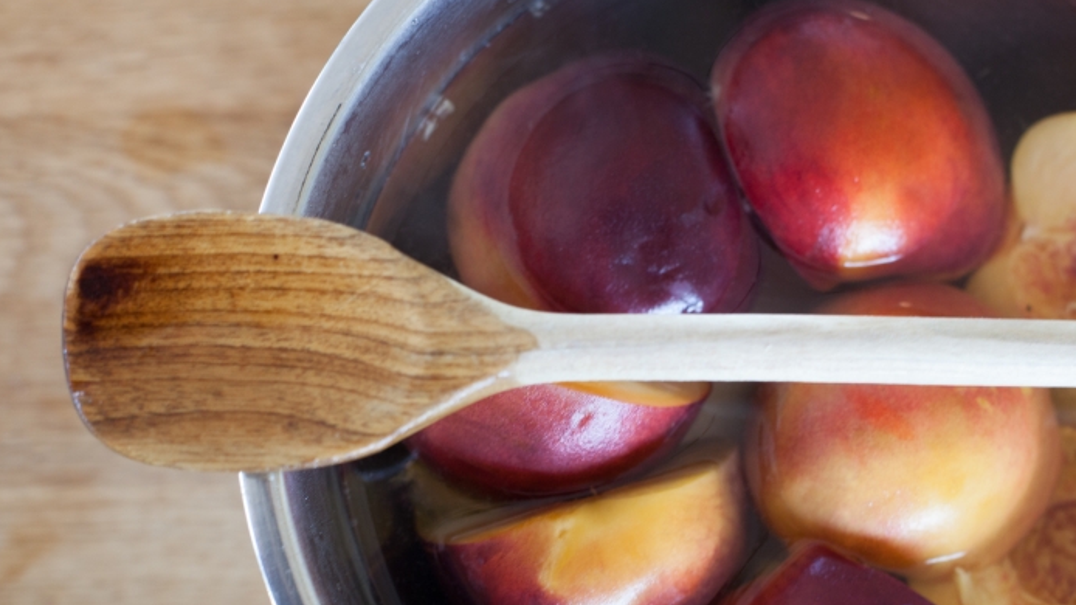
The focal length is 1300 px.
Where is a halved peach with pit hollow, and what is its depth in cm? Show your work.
Pixel: (597, 559)
Edge pixels: (455, 590), (746, 528)
Size in pixels = √((746 − 455)² + (590 − 528)²) = 298 px
True size ≈ 6.5 cm
Depth = focal length × true size / size in pixels = 1300 × 6.5 / 298 = 28.4 cm
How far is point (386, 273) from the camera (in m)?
0.25
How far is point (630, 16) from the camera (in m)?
0.31
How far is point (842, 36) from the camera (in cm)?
29.0
